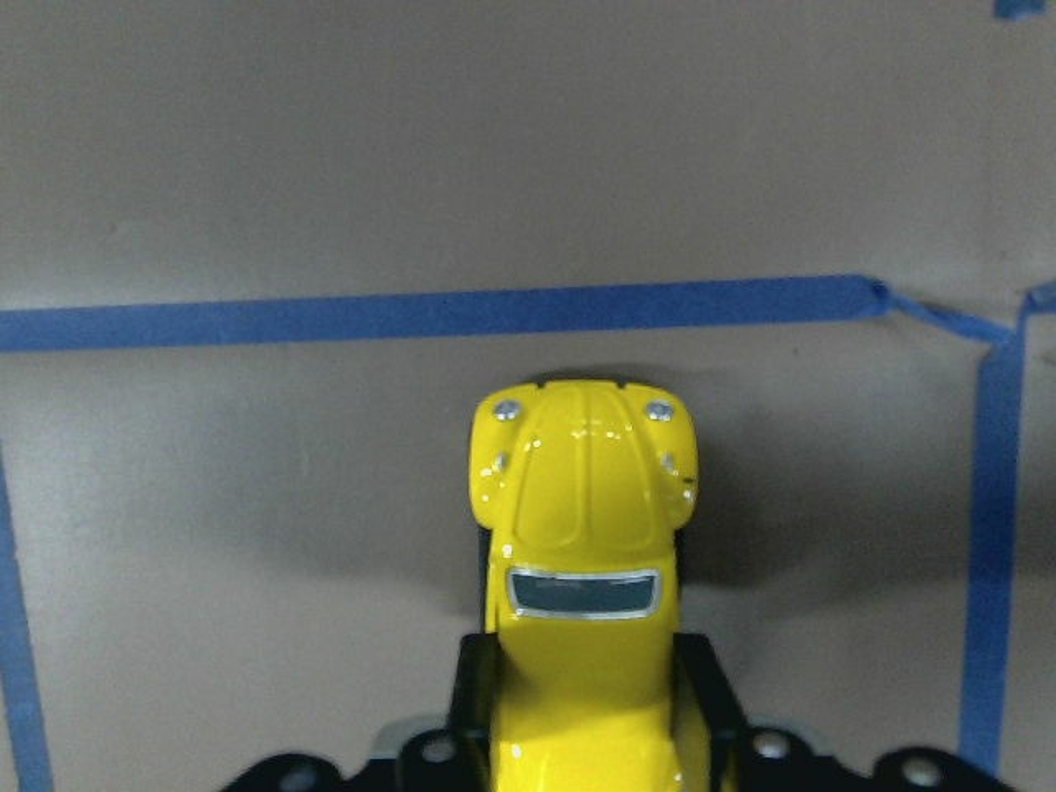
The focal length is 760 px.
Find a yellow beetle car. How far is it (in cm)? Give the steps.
Location: (583, 494)
Edges: (486, 590), (677, 584)
Apparent size = sqrt((677 - 486)^2 + (590 - 584)^2) = 191 px
Physical size: about 3.9 cm
Depth = focal length * physical size / apparent size = 760 * 3.9 / 191 = 15.5 cm
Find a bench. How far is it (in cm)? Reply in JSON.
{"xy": [249, 545], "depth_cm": 19.0}
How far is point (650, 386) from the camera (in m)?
0.178
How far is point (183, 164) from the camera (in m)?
0.176
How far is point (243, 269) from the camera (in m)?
0.179
